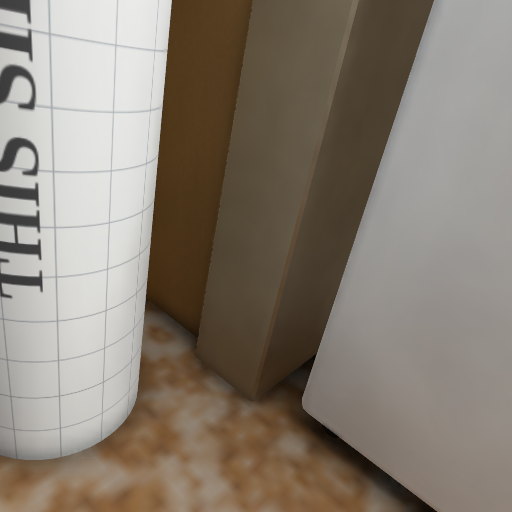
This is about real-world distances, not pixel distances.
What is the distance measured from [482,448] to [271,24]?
496 millimetres

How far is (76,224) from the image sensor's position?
367 mm

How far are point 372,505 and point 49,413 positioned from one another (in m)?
0.40

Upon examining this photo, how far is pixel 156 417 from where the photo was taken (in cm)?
56.7

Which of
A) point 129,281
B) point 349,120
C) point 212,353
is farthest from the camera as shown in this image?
point 212,353

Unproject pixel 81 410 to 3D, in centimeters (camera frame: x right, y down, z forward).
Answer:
(-19.8, 17.6, 47.3)

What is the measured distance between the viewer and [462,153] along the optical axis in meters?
0.37

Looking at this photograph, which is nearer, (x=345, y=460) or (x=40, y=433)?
(x=40, y=433)

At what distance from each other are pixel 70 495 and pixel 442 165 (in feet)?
1.69

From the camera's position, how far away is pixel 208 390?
628mm

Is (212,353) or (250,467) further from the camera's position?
(212,353)

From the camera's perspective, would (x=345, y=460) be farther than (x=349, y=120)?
Yes

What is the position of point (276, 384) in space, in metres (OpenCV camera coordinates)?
(0.033, 0.206, 0.667)

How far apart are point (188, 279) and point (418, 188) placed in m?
0.42

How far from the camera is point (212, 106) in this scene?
57.7 cm

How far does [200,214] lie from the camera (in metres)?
0.65

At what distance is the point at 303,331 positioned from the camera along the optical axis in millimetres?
653

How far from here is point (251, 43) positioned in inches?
18.56

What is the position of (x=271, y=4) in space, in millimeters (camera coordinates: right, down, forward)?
(17, -268, 444)

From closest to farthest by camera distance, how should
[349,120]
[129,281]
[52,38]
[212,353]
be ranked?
[52,38] → [129,281] → [349,120] → [212,353]

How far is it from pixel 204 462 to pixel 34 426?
0.666ft

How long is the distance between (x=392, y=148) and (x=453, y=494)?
1.252 feet

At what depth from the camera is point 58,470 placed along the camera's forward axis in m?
0.48
